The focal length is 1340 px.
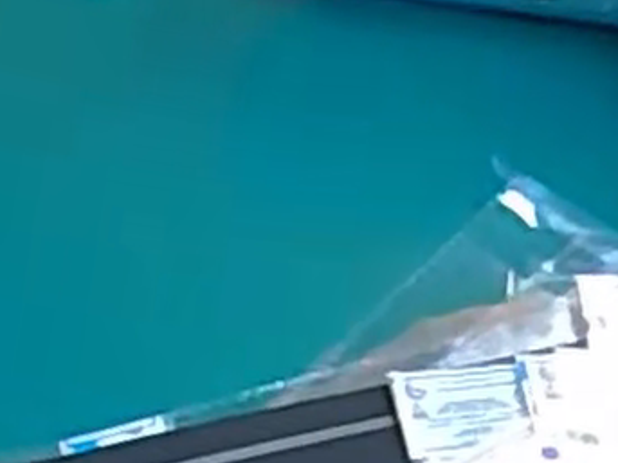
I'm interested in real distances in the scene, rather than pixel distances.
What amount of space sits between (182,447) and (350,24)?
0.288 m

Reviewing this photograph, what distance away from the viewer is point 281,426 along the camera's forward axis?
37.7cm

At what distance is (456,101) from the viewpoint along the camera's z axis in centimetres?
59.5

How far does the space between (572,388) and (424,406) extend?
0.043m

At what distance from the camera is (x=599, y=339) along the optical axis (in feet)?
1.318

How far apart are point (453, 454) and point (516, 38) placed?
23.9 centimetres

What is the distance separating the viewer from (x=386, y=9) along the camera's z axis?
22.68 inches

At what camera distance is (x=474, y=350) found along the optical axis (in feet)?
1.298

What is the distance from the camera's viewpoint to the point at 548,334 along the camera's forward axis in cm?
40.0

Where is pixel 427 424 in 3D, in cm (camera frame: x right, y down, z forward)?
(3.3, 5.4, 37.3)

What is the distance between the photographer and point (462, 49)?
56.2 cm

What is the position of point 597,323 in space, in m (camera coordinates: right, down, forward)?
(0.088, 0.028, 0.409)

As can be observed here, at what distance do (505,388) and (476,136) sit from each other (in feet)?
0.754

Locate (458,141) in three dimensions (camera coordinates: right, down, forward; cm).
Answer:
(6.9, -4.1, 61.2)

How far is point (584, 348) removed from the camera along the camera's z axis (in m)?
0.394

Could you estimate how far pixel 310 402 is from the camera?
1.249ft
